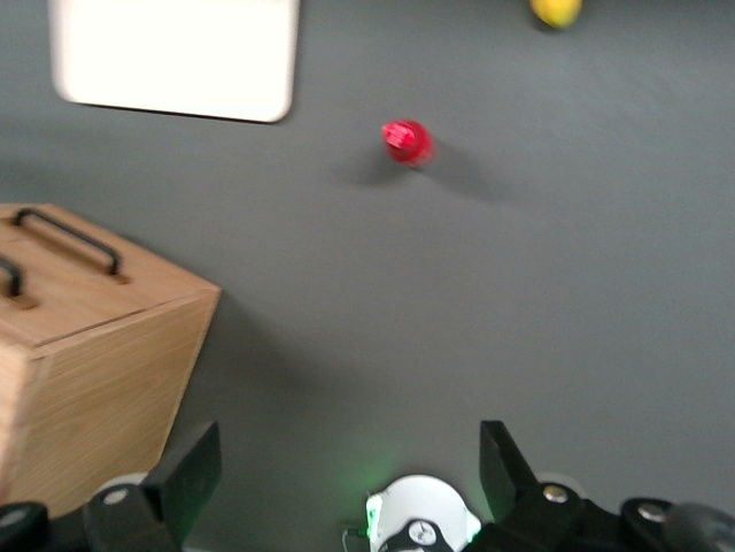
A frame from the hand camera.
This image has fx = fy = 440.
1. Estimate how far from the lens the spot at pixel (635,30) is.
about 54.2 cm
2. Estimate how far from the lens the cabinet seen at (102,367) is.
about 48.9 cm
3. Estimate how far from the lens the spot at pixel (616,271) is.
about 59.7 cm
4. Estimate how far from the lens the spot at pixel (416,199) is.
about 62.5 cm
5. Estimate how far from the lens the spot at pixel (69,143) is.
about 71.4 cm
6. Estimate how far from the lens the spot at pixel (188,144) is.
about 67.9 cm
